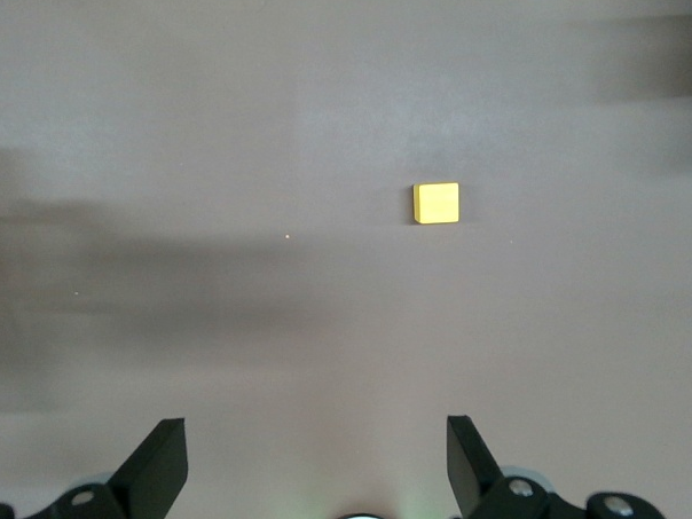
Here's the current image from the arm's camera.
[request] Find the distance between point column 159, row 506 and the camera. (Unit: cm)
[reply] That's 12.5 cm.
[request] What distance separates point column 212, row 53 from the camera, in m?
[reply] It's 0.573 m away.
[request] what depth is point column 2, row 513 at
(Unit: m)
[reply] It's roughly 0.097 m from the lens.
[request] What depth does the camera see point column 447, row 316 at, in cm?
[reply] Looks like 63.6 cm.
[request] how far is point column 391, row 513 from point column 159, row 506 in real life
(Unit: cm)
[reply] It's about 67.4 cm.
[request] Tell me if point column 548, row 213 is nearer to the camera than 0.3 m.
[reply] No.
